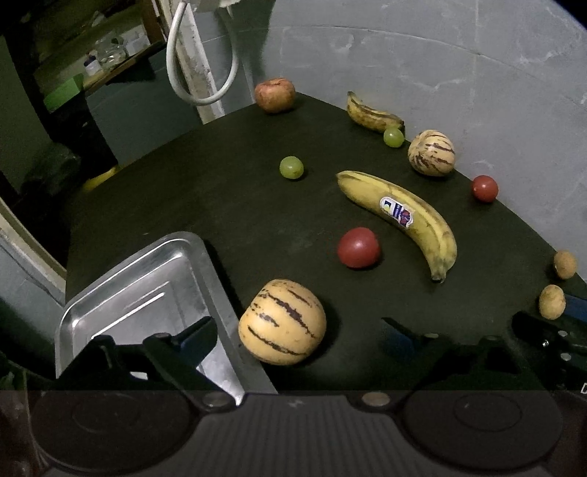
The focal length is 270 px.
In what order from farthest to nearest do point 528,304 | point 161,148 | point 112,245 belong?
point 161,148 > point 112,245 > point 528,304

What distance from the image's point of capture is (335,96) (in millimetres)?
396

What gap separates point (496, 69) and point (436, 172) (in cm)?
13.2

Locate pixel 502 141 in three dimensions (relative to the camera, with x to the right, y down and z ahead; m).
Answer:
(0.207, -0.113, 0.199)

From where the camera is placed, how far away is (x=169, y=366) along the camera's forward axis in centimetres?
7.5

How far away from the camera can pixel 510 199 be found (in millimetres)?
225

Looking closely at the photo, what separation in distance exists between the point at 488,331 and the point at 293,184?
9.30 inches

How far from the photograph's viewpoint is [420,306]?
0.186 meters

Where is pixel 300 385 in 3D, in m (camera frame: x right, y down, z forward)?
(0.002, 0.087, 0.166)

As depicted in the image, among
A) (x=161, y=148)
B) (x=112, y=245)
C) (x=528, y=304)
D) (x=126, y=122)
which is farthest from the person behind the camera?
(x=126, y=122)

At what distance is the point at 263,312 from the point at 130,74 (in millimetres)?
1069

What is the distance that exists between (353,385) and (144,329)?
179 mm

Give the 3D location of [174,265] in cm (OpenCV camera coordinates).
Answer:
(-11.8, 1.1, 24.4)

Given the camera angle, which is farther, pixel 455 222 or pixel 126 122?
pixel 126 122

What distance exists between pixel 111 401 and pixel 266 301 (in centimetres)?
10.3

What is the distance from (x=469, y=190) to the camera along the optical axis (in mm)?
250

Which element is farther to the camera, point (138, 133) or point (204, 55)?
point (138, 133)

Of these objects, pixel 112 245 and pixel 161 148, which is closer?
pixel 112 245

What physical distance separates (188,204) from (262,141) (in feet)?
0.465

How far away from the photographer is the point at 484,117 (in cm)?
20.3

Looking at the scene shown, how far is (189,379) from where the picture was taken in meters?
0.070

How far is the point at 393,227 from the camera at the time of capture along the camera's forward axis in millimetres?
234

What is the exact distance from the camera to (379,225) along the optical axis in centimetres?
23.8
